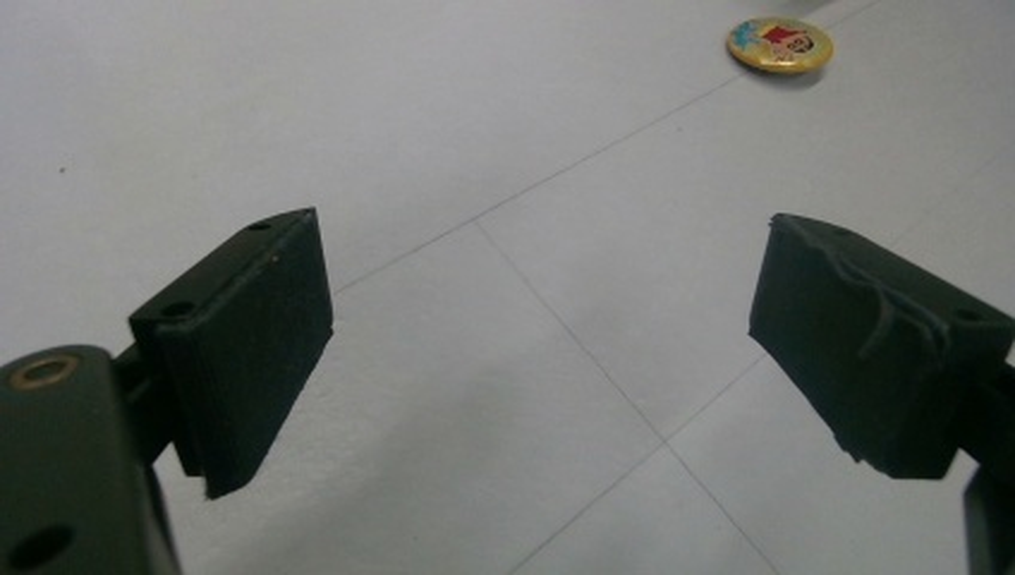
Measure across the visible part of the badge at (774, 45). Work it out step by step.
True size: about 4.5 cm
Opposite edges: (726, 45), (831, 45)
Apparent size = 831 - 726 = 105 px
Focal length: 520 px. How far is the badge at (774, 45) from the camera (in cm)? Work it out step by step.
Depth = focal length * true size / apparent size = 520 * 4.5 / 105 = 22.3 cm
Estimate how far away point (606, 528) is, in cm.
12.9
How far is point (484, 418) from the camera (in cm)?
14.2
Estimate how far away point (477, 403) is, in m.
0.14
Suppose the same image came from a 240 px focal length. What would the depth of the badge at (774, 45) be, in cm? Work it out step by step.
Depth = focal length * true size / apparent size = 240 * 4.5 / 105 = 10.3 cm
